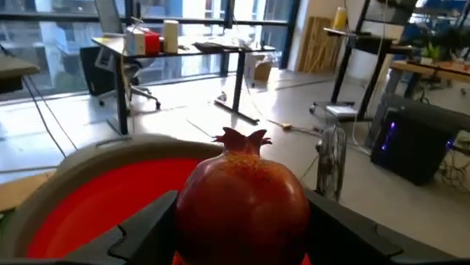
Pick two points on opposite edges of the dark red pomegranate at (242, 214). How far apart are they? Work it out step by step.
Real span ≈ 4.4 cm
Opposite edges: (191, 172), (301, 264)
Span in the image = sqrt((301 - 191)^2 + (264 - 172)^2) = 143 px
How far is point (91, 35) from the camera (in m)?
3.160
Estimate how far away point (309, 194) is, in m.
0.099
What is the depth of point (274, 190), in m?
0.081
